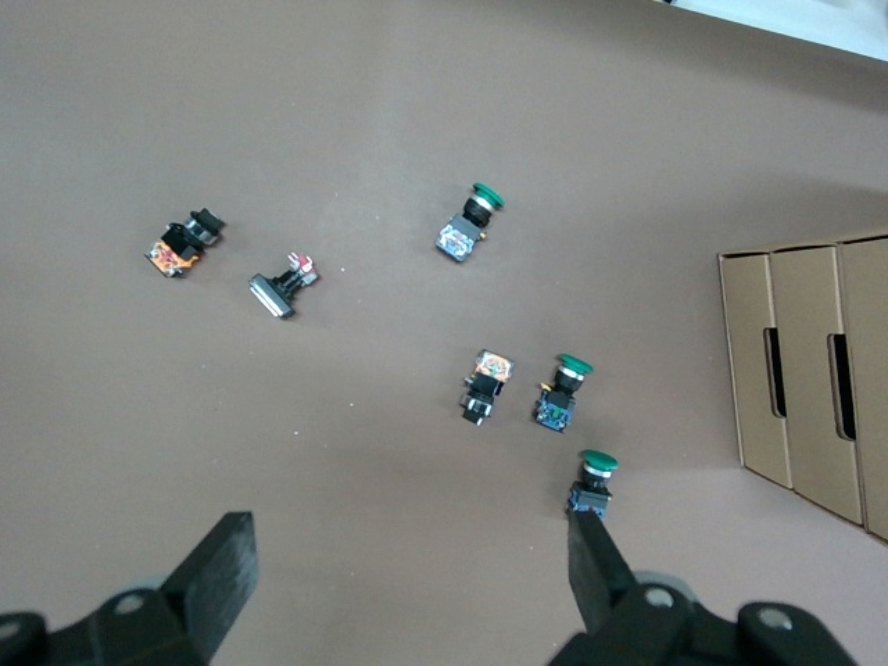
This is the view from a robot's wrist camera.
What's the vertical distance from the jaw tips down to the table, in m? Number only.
0.420
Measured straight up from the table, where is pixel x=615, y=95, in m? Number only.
0.000
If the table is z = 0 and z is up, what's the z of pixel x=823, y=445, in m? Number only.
0.132
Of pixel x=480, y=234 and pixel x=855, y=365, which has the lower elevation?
pixel x=480, y=234
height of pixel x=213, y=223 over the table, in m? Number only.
0.017
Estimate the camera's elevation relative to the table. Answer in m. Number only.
0.580
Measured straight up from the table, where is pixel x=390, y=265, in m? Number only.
0.000
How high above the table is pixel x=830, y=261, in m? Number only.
0.161
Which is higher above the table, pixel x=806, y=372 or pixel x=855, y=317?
pixel x=855, y=317
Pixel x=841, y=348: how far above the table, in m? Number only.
0.162
